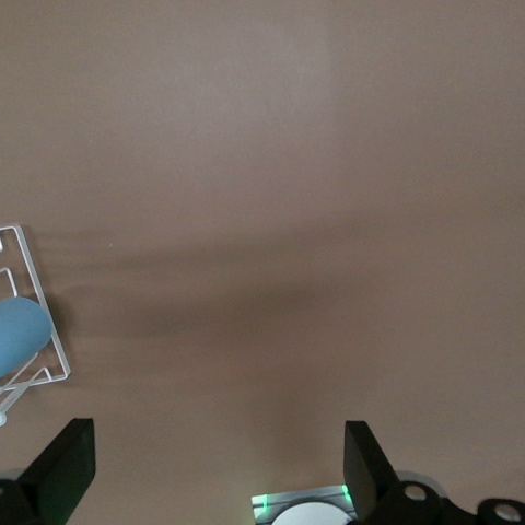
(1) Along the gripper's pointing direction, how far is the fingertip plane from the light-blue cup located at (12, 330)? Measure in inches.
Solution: The approach-axis offset between the TCP and the light-blue cup located at (12, 330) is 13 inches.
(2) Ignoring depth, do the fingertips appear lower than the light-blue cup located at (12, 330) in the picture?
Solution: Yes.
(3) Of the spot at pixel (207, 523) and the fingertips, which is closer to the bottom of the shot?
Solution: The spot at pixel (207, 523) is nearer the bottom of the shot than the fingertips.
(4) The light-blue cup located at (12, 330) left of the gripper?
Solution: Yes.
